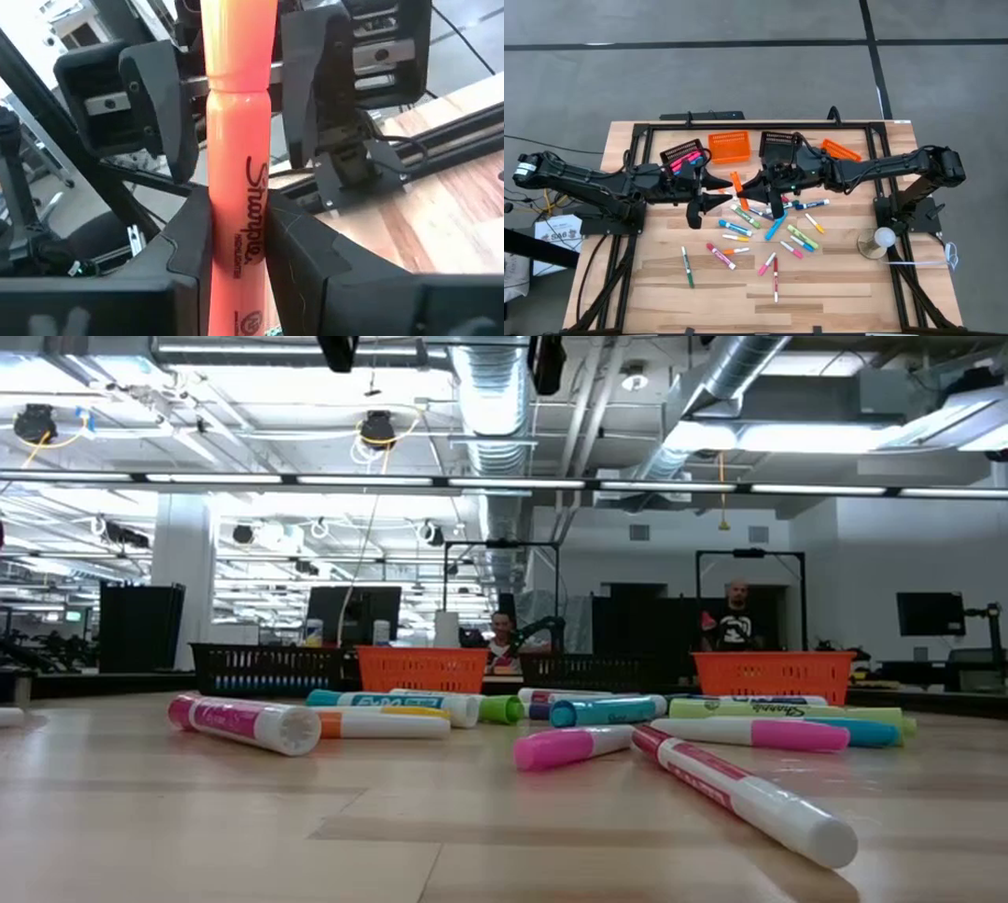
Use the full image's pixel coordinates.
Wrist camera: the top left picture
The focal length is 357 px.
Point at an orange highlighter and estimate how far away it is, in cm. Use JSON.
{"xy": [236, 106], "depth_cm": 8.2}
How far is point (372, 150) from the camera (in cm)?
53.2
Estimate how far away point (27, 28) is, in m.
3.668
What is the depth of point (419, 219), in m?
0.446
